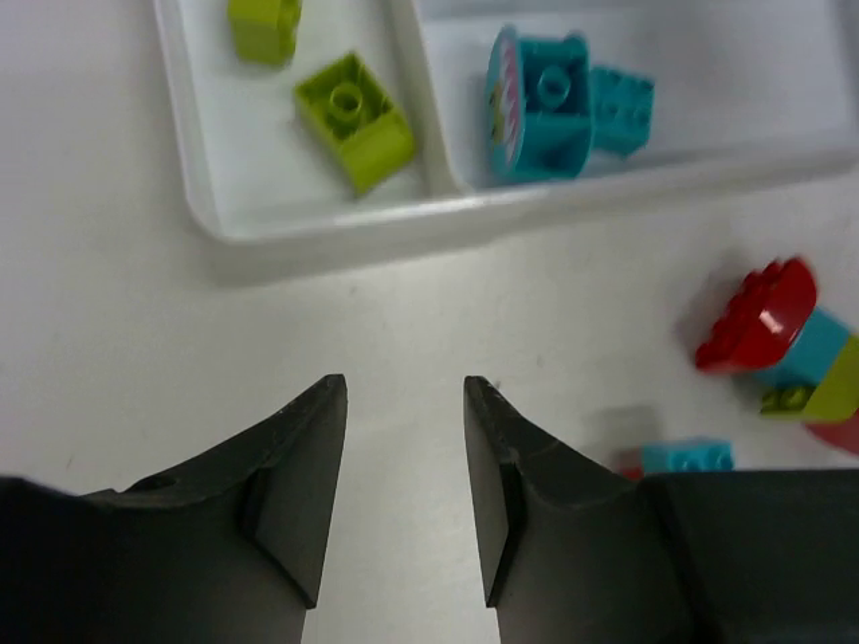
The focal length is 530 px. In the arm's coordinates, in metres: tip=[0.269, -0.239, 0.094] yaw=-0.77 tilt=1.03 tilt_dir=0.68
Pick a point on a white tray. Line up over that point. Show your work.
White tray: pixel (756, 74)
Going straight down, the gripper lands at: (382, 390)
Error right in the image ≈ 0.201 m
Error up in the image ≈ 0.168 m
Image right, in the arm's axes = (cos(yaw), sin(yaw)) = (cos(-0.77), sin(-0.77)) = (0.718, -0.696)
Image up, in the arm's axes = (-sin(yaw), cos(yaw)) = (0.696, 0.718)
Move = error right × image right + error up × image up = 0.201 × (0.718, -0.696) + 0.168 × (0.696, 0.718) = (0.261, -0.019) m
New position = tip + move = (0.269, -0.239) + (0.261, -0.019) = (0.530, -0.258) m
Length of the move = √(0.261² + (-0.019)²) = 0.262 m
Lined up already (within 0.02 m)? 0.262 ≥ 0.02, so no
